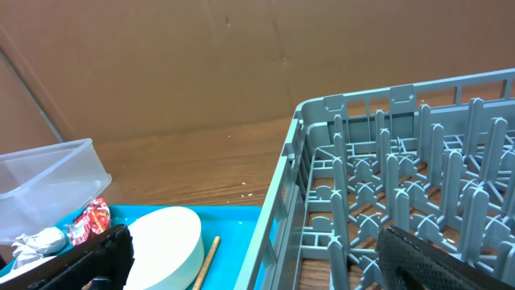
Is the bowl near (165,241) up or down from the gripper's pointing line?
down
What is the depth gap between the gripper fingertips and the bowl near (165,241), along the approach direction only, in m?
0.157
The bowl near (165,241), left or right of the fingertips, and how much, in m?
left 0.106
